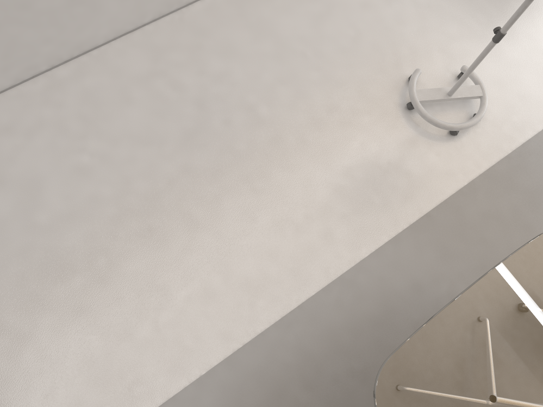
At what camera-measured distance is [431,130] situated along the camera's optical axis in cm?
323

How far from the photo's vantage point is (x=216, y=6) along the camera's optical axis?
337cm

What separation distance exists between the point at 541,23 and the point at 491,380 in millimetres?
2893

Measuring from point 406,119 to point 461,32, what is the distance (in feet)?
2.92

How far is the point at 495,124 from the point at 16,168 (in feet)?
10.1

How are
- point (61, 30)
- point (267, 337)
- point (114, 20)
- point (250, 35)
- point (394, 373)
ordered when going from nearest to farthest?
point (394, 373), point (267, 337), point (61, 30), point (114, 20), point (250, 35)

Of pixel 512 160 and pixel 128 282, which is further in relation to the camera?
pixel 512 160

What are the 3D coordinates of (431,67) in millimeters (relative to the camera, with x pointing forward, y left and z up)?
(3400, -1131, 958)

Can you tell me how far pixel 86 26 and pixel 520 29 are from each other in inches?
121

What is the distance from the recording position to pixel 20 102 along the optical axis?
2.97 metres

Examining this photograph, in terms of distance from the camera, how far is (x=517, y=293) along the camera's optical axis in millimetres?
2146

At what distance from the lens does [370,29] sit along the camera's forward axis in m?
3.45

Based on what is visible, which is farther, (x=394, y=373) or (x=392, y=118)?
(x=392, y=118)

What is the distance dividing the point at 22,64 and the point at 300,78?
1.73m

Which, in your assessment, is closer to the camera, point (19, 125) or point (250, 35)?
point (19, 125)

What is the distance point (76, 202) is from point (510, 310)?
7.66ft

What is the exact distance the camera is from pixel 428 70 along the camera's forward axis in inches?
133

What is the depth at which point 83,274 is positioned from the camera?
267 cm

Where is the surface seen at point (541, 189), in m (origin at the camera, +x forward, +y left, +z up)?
(3.17, -1.77, 0.09)

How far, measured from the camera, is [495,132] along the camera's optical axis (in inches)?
129

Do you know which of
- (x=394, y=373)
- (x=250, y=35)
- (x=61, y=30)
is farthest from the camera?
(x=250, y=35)

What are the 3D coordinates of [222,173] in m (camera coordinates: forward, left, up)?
(2.96, 0.30, 0.19)

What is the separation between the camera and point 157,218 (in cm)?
282
